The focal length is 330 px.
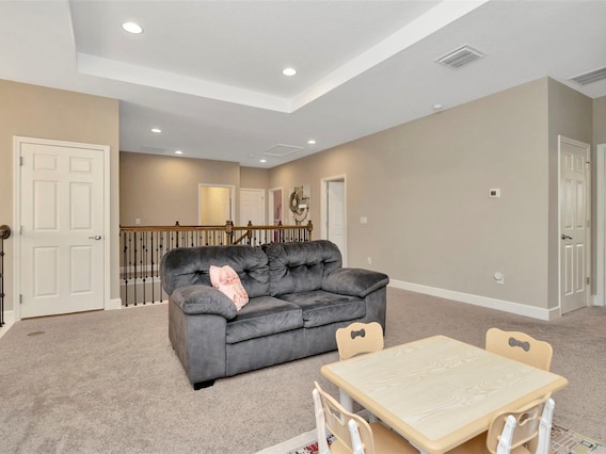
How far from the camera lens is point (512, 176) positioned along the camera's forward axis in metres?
4.18

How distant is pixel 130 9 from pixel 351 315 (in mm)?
3261

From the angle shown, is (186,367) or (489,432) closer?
(489,432)

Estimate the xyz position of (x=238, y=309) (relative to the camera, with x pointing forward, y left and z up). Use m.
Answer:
(2.67, 0.52, -0.66)

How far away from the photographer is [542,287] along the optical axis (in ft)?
12.8

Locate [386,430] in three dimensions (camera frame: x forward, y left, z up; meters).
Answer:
(1.36, -0.34, -0.83)

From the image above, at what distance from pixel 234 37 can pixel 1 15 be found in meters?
1.84

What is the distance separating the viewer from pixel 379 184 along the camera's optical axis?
6.17m

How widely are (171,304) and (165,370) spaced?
555 mm

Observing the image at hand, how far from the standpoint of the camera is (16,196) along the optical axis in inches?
151

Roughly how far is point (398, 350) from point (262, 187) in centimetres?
858

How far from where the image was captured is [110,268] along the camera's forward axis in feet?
14.2

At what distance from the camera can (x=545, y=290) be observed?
389 cm

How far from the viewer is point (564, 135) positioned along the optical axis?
4.10 metres

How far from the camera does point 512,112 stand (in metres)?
4.16

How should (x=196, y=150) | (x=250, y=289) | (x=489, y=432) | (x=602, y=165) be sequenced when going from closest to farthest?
(x=489, y=432), (x=250, y=289), (x=602, y=165), (x=196, y=150)

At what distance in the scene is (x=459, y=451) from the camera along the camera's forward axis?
1.24 metres

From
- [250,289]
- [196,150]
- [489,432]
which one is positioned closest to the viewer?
[489,432]

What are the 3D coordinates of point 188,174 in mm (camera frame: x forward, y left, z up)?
(8386, 2885, 1325)

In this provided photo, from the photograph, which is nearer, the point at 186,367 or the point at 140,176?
the point at 186,367

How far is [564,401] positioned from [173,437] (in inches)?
94.8

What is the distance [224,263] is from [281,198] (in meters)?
6.61

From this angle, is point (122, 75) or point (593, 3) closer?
point (593, 3)
